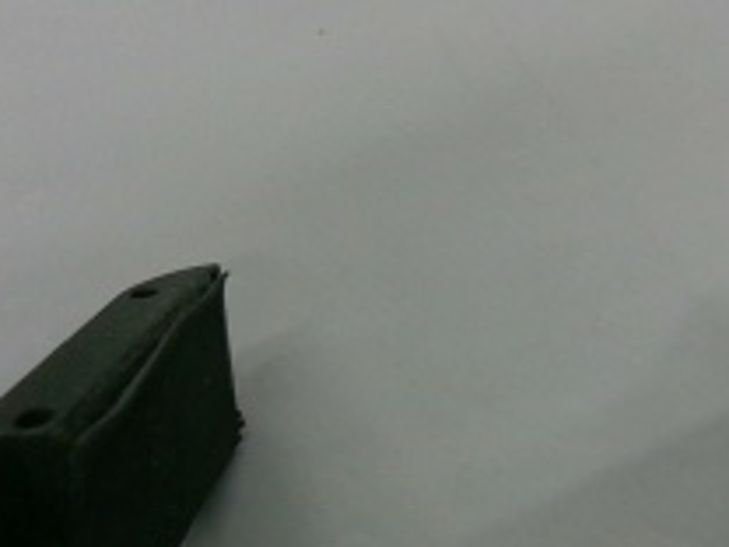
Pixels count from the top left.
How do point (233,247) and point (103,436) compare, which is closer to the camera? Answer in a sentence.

Point (103,436) is in front.

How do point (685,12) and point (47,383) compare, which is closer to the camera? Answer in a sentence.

Point (47,383) is in front.

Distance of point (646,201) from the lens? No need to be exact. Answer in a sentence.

I'd estimate 11 cm.

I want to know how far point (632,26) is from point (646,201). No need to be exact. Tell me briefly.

Best guess: 4 cm.

